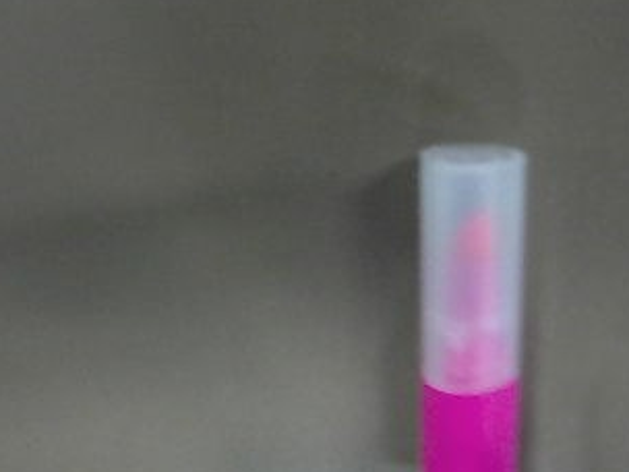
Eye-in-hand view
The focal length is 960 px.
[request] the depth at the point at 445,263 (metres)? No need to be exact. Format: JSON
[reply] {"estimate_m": 0.15}
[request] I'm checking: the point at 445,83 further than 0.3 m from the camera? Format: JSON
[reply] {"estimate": false}
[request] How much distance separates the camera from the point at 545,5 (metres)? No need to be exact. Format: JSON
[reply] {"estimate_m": 0.14}
